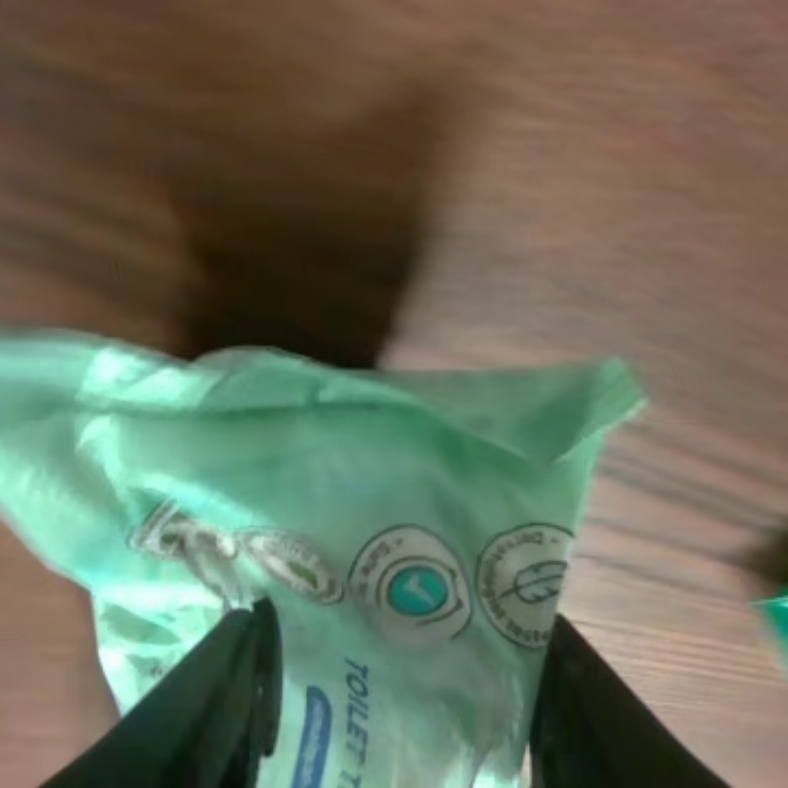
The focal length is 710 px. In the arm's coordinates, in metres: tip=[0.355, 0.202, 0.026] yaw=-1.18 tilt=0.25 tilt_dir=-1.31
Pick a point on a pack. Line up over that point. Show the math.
Pack: at (344, 504)
Spot straight below the gripper: (381, 652)
Gap right in the image ≈ -0.003 m
Gap up in the image ≈ 0.019 m
Image right, in the arm's axes = (cos(yaw), sin(yaw)) = (cos(-1.18), sin(-1.18)) = (0.381, -0.925)
Image up, in the arm's axes = (-sin(yaw), cos(yaw)) = (0.925, 0.381)
Move = gap right · image right + gap up · image up = -0.003 · (0.381, -0.925) + 0.019 · (0.925, 0.381) = (0.016, 0.010) m
Target = tip + move = (0.355, 0.202) + (0.016, 0.010) = (0.371, 0.212) m
Length of the move = √(0.016² + 0.010²) = 0.019 m
Lined up before the move (within 0.02 m)? 0.019 < 0.02, so yes
